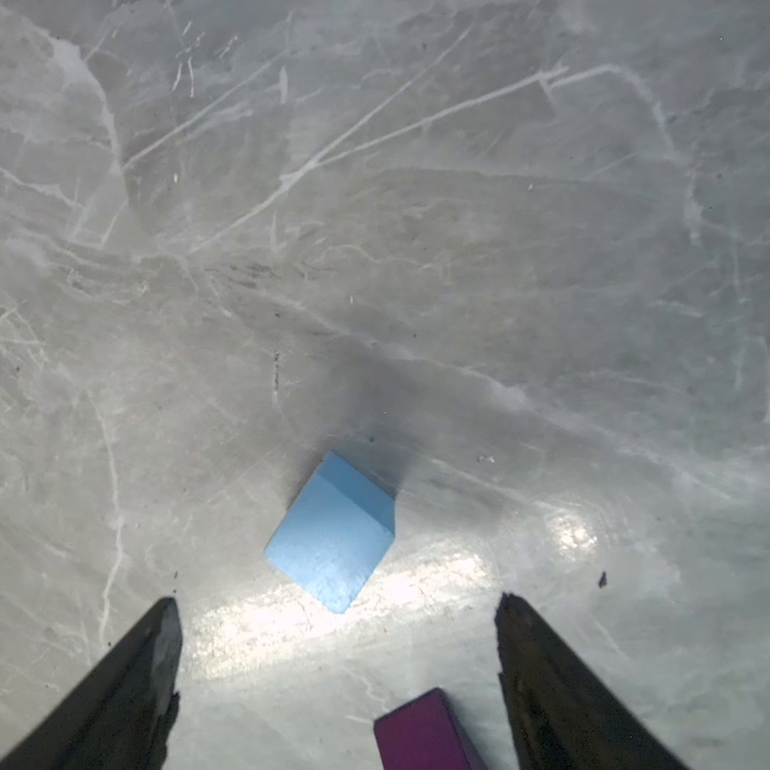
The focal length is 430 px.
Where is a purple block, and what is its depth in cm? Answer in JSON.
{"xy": [419, 736], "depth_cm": 15.1}
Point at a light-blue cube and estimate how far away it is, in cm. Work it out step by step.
Position in the image: (330, 543)
Edges: (293, 504), (378, 564)
Apparent size = sqrt((378 - 293)**2 + (564 - 504)**2) = 104 px
Real size ~ 3.0 cm
Depth = focal length * real size / apparent size = 430 * 3.0 / 104 = 12.4 cm
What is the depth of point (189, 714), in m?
0.17
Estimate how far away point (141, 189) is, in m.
0.16
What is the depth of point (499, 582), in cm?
15.2
